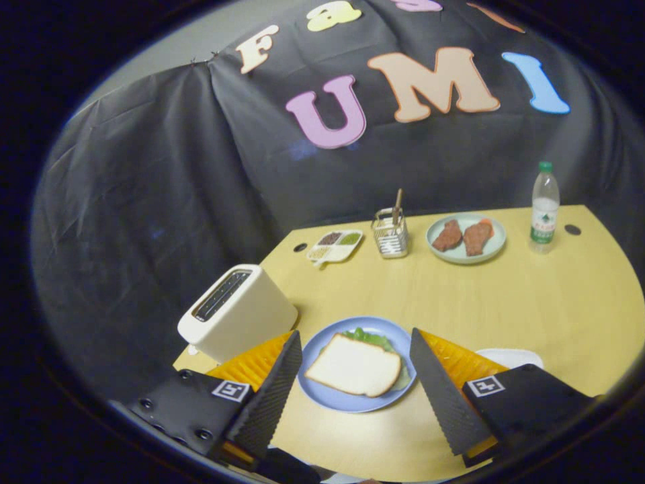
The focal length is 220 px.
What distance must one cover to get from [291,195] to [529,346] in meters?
1.009

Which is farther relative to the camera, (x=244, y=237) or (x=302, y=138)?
(x=244, y=237)

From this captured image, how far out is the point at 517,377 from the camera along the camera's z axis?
0.046 meters

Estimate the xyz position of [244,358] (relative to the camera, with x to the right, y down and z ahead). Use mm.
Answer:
(-46, 72, 102)

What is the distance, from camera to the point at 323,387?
0.960 ft

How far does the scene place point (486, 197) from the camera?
0.599m

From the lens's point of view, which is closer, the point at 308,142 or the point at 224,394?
the point at 224,394

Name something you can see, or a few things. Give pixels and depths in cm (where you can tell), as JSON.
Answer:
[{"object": "green plate", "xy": [465, 238], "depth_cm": 45.2}, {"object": "yellow table", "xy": [527, 302], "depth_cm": 25.4}, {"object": "wire holder", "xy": [391, 235]}, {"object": "blue plate", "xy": [353, 402], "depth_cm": 25.1}, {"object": "water bottle", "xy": [544, 208]}, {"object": "toaster", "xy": [238, 310], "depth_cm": 35.3}]

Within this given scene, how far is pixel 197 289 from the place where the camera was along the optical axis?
30.81 inches

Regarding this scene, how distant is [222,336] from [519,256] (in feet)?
2.069

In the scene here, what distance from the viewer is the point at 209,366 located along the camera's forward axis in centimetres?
42.7

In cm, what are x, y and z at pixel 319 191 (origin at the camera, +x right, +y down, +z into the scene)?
(-1.8, -24.6, 91.5)

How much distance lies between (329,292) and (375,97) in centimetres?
71.0

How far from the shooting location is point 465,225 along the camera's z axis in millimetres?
517

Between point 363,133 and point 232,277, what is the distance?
2.175 ft

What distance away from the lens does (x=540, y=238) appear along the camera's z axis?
0.287 m

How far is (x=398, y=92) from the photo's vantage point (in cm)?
51.7

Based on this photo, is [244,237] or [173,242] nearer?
[173,242]
